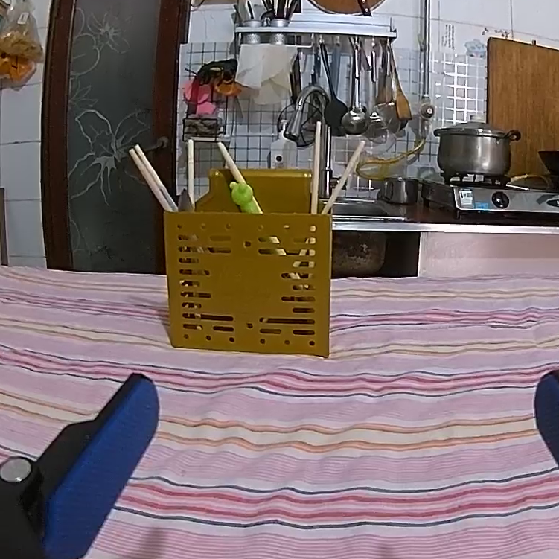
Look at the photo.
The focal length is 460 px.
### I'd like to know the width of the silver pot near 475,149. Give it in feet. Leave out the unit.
0.8

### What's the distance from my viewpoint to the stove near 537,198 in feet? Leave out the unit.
4.3

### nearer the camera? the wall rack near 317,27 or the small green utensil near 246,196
small green utensil

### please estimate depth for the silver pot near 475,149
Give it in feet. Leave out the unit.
4.5

